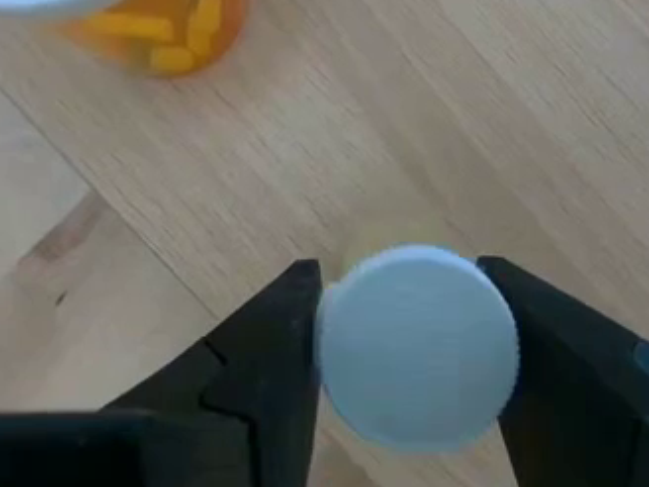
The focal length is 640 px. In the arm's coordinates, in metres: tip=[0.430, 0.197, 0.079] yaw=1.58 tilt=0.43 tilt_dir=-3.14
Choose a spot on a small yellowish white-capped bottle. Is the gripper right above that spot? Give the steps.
Small yellowish white-capped bottle: at (416, 349)
Going straight down, the gripper lands at: (397, 288)
Offset right in the picture ~ 0.000 m
Offset up in the picture ~ -0.006 m
Picture right, in the arm's axes = (cos(yaw), sin(yaw)) = (cos(1.58), sin(1.58)) = (-0.009, 1.000)
Picture up, in the arm's axes = (-sin(yaw), cos(yaw)) = (-1.000, -0.009)
Move = offset right * picture right + offset up * picture up = 0.000 * (-0.009, 1.000) + (-0.006) * (-1.000, -0.009) = (0.006, 0.000) m
Goal = tip + move = (0.430, 0.197) + (0.006, 0.000) = (0.436, 0.197) m
Distance to move = sqrt(0.006**2 + 0.000**2) = 0.006 m
Lined up (within 0.02 m)? 0.006 < 0.02, so yes
